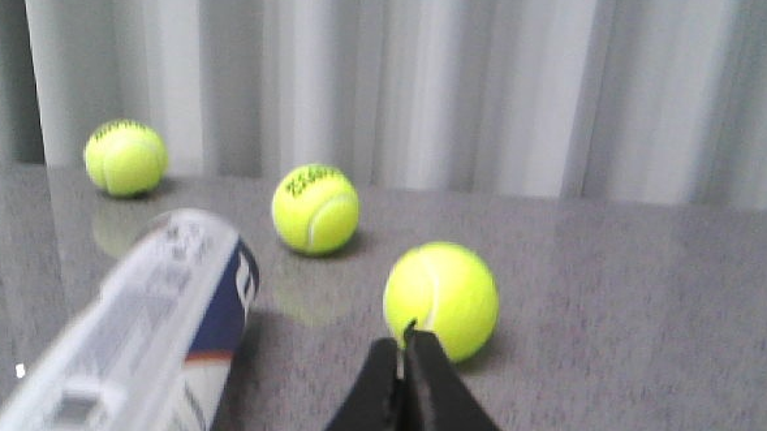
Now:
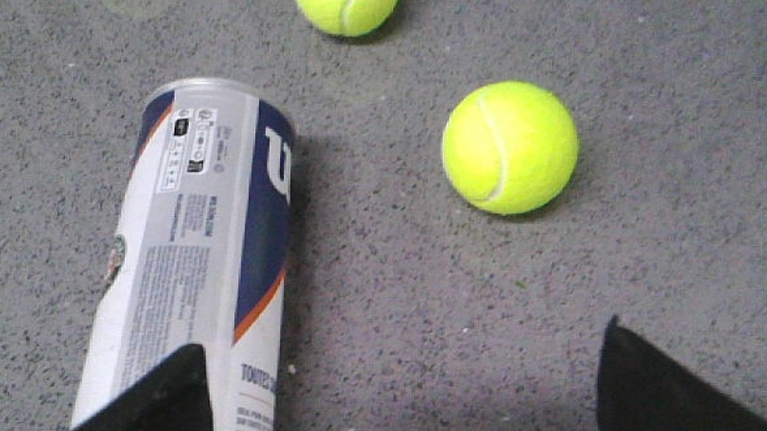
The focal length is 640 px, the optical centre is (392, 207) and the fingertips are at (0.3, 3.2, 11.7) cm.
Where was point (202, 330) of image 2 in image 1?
[158, 347]
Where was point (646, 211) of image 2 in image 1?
[561, 378]
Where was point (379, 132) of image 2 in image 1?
[329, 313]
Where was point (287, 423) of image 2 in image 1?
out of view
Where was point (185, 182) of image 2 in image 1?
[167, 261]
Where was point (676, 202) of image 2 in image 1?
[587, 373]
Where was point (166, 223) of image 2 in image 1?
[145, 281]
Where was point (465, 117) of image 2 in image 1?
[405, 264]
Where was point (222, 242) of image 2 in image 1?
[190, 300]
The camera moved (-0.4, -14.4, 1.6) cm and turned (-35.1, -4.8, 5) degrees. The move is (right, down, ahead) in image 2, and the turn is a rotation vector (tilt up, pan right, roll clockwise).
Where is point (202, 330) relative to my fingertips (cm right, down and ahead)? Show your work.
In image 1: (158, 347)
Lens distortion: small
Without the rotation = (158, 347) rotated by (35.1, 4.8, -5) degrees = (204, -40)
Shift in y = -40 − 330 = -370 px
Pixels from centre = -40 − 207 = -247 px
Depth = (focal length × move down − pixels from centre × move ahead) ÷ shift = (640 × (-14.4) − (-247) × 1.6) ÷ (-370) = (-9216 − (-395.2)) ÷ (-370) = -8820.8 ÷ (-370) = 23.8 cm
Right of the camera = (x − centre x) × depth ÷ focal length = (202 − 392) × 23.8 ÷ 640 = -7.1 cm
Down from the camera = (y − centre y) × depth ÷ focal length = (330 − 207) × 23.8 ÷ 640 = 4.6 cm
Offset = (right, down, depth) − fingertips = (-7.1, 4.6, 23.8) − (0.3, 3.2, 11.7) = (-7.4, 1.4, 12.1) cm
Between the fingers? no
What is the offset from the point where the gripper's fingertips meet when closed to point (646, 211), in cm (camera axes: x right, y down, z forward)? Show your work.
In image 1: (561, 378)
Lens distortion: small
Without the rotation = (561, 378) rotated by (35.1, 4.8, -5) degrees = (626, -48)
Shift in y = -48 − 211 = -259 px
Pixels from centre = -48 − 207 = -255 px
Depth = (focal length × move down − pixels from centre × move ahead) ÷ shift = (640 × (-14.4) − (-255) × 1.6) ÷ (-259) = (-9216 − (-408)) ÷ (-259) = -8808 ÷ (-259) = 34.0 cm
Right of the camera = (x − centre x) × depth ÷ focal length = (646 − 392) × 34.0 ÷ 640 = 13.5 cm
Down from the camera = (y − centre y) × depth ÷ focal length = (211 − 207) × 34.0 ÷ 640 = 0.2 cm
Offset = (right, down, depth) − fingertips = (13.5, 0.2, 34.0) − (0.3, 3.2, 11.7) = (13.2, -3.0, 22.3) cm
Between the fingers? no
